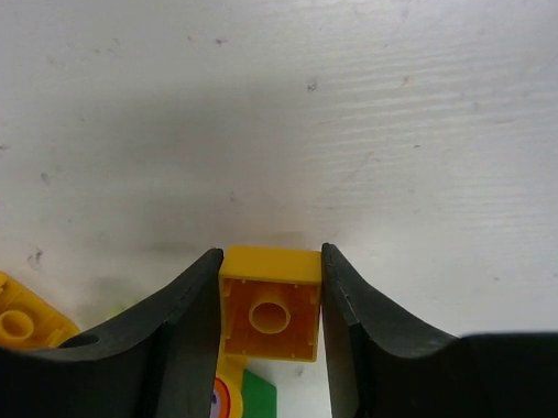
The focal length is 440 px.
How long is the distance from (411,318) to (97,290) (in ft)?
0.455

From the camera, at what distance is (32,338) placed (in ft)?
0.561

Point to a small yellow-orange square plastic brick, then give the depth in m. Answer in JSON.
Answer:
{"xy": [270, 316], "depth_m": 0.136}

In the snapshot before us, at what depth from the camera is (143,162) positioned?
16.0 centimetres

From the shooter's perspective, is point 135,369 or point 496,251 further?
point 496,251

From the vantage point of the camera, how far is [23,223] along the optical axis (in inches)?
6.68

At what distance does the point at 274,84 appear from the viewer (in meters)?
0.150

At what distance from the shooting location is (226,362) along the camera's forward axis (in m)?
0.164

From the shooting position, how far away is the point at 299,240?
0.172 metres

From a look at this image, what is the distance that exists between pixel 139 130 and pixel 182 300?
0.081 metres

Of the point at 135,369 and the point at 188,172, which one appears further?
the point at 188,172

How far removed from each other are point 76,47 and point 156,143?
0.134 ft

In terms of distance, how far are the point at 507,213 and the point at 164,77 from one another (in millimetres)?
138

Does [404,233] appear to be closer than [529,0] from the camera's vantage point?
No

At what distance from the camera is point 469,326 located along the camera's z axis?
7.35 inches

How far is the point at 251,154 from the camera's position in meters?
0.159

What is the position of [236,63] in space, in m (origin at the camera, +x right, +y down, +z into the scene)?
(-0.015, -0.050, 0.147)

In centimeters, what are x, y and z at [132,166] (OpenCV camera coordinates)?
(-5.4, -1.6, 16.1)
